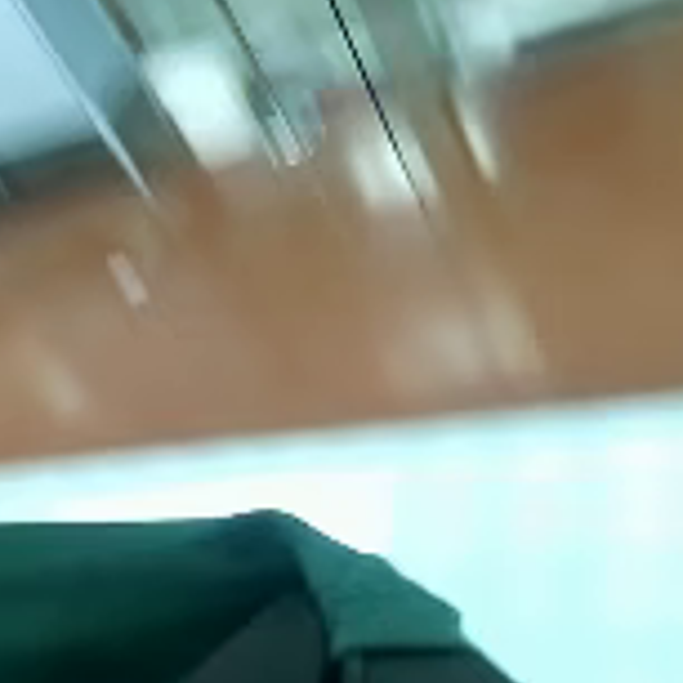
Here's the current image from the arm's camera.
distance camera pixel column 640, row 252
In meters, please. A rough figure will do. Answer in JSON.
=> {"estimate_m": 0.97}
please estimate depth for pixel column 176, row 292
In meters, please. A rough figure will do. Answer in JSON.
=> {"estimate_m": 1.23}
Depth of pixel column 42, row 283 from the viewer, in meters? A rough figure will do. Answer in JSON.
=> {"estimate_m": 1.36}
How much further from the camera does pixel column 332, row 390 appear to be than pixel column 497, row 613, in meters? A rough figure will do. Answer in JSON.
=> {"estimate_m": 0.25}
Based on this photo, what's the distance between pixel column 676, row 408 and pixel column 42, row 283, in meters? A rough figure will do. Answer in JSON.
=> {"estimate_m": 0.87}
